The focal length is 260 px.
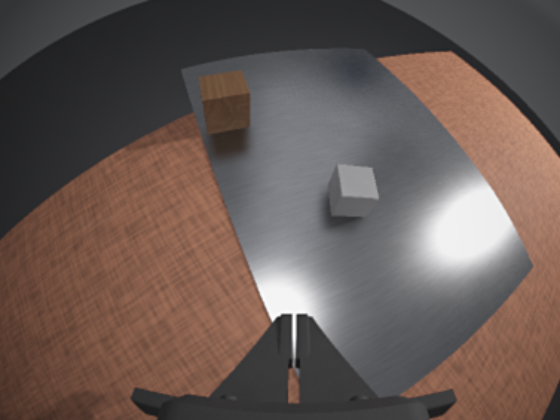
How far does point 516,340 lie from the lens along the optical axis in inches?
6.81

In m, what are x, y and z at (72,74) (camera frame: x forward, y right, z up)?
(1.681, -1.932, 1.307)

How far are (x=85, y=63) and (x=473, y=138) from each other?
2.948m

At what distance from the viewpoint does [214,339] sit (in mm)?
167

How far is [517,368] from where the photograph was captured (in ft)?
0.514

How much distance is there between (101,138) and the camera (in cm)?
128.3

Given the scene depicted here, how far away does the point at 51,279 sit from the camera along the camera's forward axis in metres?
0.170

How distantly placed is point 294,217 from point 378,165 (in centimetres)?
11.2

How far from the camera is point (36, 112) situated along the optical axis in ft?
4.701

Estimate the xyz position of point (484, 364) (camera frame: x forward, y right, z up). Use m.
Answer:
(0.162, 0.195, -0.142)

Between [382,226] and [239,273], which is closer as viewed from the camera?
[239,273]

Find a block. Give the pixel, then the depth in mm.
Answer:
(225, 101), 229 mm

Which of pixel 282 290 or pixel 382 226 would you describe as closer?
pixel 282 290

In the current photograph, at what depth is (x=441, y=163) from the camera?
27.5 cm

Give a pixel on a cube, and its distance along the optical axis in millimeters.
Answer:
(352, 190), 199 millimeters

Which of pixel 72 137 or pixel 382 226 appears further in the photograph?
pixel 72 137

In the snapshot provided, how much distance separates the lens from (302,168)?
9.69 inches

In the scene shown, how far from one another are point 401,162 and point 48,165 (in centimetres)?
183.6

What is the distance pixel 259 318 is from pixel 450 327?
0.552 feet
